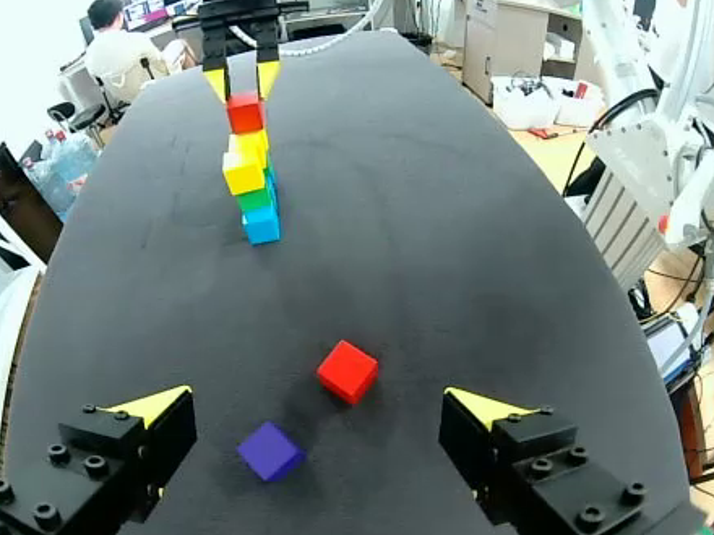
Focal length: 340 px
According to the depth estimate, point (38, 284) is 46.4 inches from the camera.
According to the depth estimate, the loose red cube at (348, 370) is 8.9 inches from the camera.
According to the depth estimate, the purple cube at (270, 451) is 7.5 inches from the camera.
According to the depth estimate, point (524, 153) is 16.0 inches from the camera.
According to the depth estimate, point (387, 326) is 10.8 inches from the camera.
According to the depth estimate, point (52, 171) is 53.9 inches from the camera.
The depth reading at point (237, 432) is 8.9 inches.
